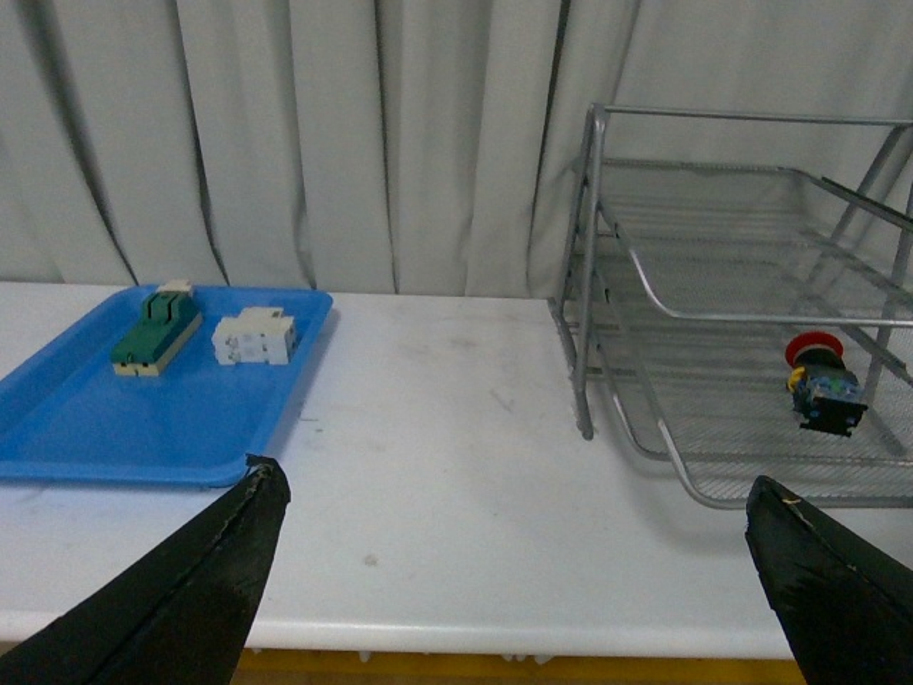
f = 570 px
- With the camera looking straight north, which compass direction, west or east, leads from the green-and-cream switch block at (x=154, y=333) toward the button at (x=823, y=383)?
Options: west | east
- east
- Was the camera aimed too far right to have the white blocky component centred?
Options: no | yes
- yes
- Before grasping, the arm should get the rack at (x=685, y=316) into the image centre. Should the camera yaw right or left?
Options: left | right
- right
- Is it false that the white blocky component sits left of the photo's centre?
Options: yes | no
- no
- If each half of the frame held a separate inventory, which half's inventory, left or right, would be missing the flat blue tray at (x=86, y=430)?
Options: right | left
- right
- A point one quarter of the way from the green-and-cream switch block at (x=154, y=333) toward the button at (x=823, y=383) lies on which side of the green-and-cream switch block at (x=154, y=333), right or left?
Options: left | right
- right
